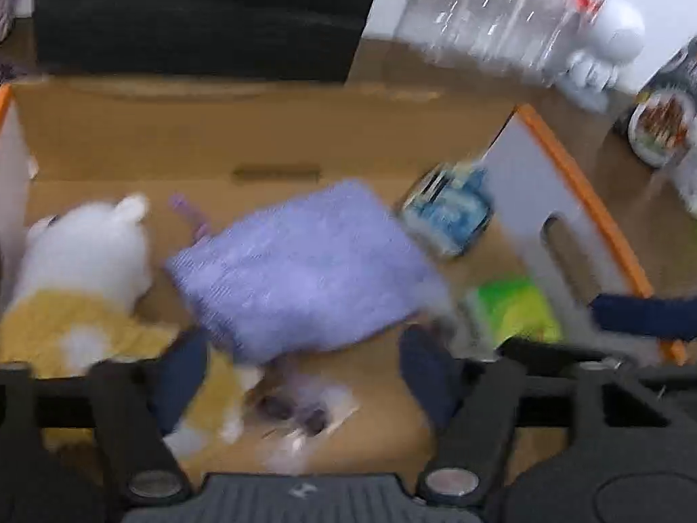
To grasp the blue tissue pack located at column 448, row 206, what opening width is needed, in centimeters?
5.6 centimeters
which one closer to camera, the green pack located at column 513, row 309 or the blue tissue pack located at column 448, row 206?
The green pack
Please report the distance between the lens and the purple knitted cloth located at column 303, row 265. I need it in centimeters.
26.5 centimeters
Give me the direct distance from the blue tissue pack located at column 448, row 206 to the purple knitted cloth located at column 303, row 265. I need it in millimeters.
115 millimeters
